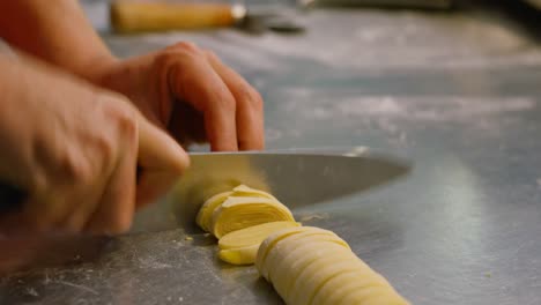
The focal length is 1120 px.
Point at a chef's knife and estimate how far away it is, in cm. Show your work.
Position in the image: (271, 178)
Endpoints: (136, 215), (405, 162)
Size in the image = √((405 − 136)² + (215 − 162)²) = 274 px
Actual size ≈ 19.0 cm
Distance from the camera = focal length × actual size ÷ size in the image = 1120 × 19.0 ÷ 274 = 77.7 cm
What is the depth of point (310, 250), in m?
0.655
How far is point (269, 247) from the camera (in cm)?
67.6
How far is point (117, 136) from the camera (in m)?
0.589
